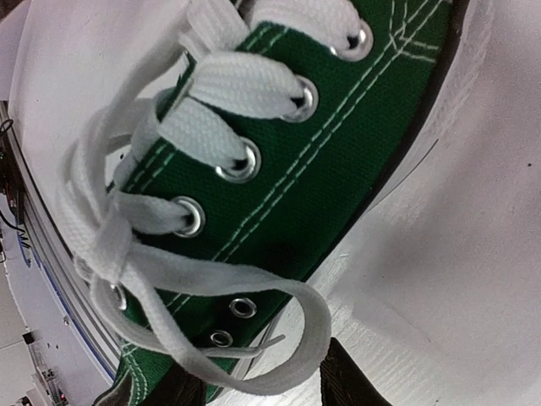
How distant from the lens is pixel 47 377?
0.468 meters

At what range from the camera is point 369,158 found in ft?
0.201

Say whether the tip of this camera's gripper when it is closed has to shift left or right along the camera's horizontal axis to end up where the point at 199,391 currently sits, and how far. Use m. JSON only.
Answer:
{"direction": "left", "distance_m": 0.023}

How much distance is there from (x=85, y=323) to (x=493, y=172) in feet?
1.051

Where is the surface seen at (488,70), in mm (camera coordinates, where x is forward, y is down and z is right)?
(67, -42, 71)

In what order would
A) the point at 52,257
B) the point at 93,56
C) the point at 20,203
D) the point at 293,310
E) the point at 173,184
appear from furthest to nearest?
the point at 20,203 > the point at 52,257 > the point at 93,56 > the point at 293,310 > the point at 173,184

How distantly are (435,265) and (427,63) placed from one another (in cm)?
6.6

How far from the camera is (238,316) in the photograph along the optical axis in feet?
0.261

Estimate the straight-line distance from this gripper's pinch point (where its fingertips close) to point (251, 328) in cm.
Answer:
1.8

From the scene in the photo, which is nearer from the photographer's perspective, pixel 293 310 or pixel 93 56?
pixel 293 310

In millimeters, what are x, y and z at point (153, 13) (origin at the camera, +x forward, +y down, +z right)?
(140, -113, -66)

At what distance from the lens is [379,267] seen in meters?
0.097

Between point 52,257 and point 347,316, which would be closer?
point 347,316

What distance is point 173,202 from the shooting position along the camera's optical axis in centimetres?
6.1

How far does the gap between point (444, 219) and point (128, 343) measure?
4.24 inches

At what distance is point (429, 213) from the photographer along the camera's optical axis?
3.36 inches

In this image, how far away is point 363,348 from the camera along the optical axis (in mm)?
103

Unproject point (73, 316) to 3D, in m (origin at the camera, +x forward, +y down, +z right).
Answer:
(0.245, 0.119, -0.200)

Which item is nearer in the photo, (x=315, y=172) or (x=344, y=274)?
(x=315, y=172)

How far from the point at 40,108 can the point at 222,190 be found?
34.9 centimetres

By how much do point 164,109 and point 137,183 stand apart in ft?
0.058

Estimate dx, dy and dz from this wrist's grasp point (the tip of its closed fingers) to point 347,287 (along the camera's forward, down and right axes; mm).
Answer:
(10, -20, 29)

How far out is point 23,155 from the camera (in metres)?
0.333

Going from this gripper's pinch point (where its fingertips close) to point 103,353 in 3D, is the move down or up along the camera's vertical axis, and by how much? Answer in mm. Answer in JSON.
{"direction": "down", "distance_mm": 91}

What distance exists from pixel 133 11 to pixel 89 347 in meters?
0.297

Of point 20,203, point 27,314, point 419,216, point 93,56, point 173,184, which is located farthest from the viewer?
point 27,314

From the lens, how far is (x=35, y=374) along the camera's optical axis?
0.597m
